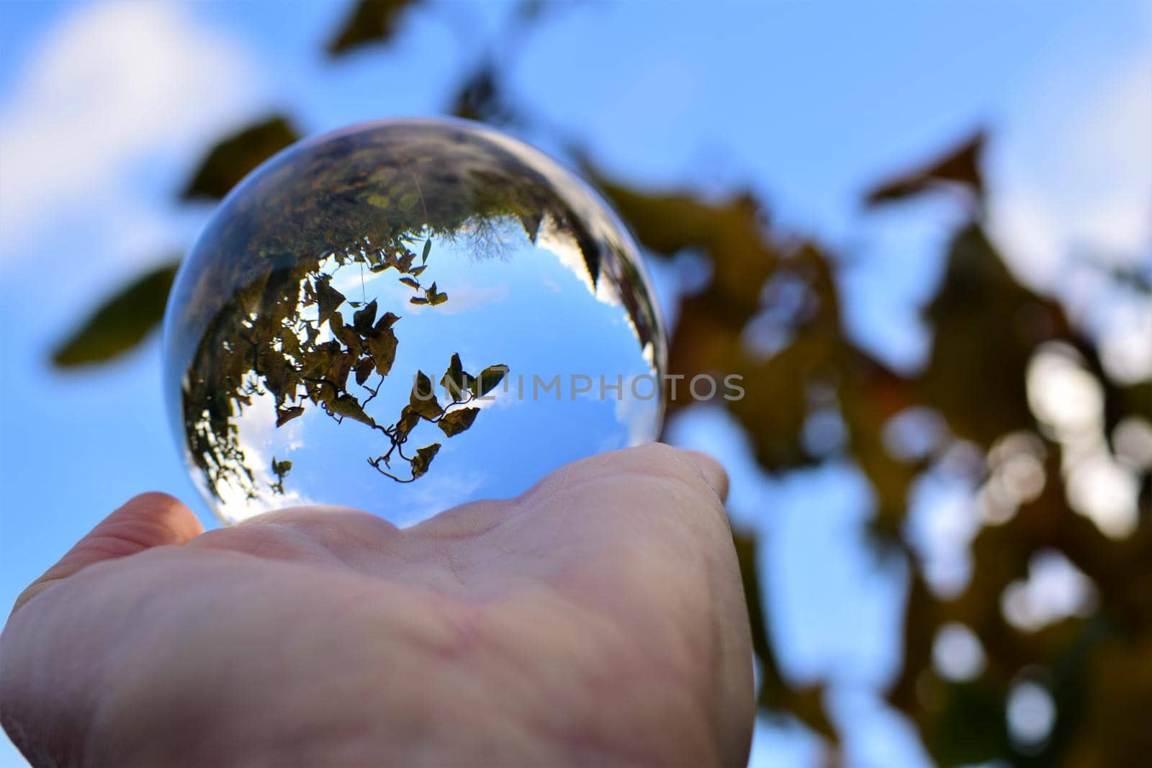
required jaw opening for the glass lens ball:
7.3 cm
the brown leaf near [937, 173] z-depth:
50.4 cm
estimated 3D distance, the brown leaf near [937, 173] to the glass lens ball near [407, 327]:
32.2 cm
